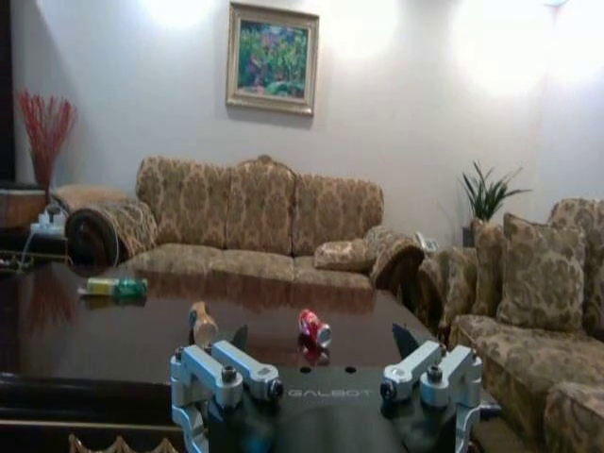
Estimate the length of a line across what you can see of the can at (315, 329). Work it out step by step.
Actual span ~ 13.4 cm
Edges: (299, 315), (330, 342)
Span in pixels = sqrt((330 - 299)**2 + (342 - 315)**2) = 41 px
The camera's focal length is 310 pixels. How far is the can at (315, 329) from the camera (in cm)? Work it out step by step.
Depth = focal length * actual span / span in pixels = 310 * 13.4 / 41 = 101.3 cm
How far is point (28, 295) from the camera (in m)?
1.111
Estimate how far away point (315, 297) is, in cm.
141.5
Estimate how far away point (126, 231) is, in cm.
204.8
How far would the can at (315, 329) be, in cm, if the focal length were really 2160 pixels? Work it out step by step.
Depth = focal length * actual span / span in pixels = 2160 * 13.4 / 41 = 706.0 cm
